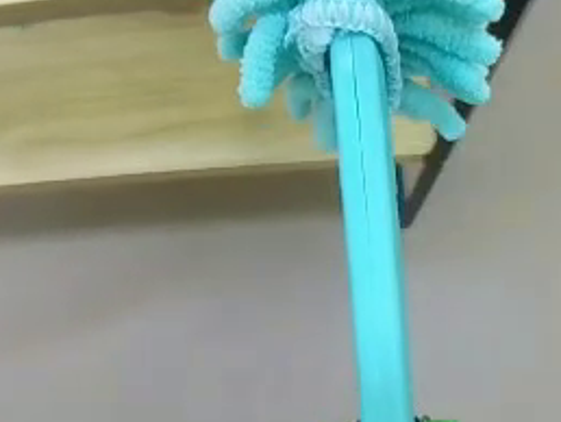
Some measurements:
(1) distance from camera to the spot at pixel (240, 170)?
Solution: about 407 millimetres
(2) How far does the camera sit from the spot at pixel (505, 231)?
Solution: about 556 millimetres
(3) Tell me how far into the scene the spot at pixel (381, 244) sits, measured from the camera.
Solution: about 134 millimetres
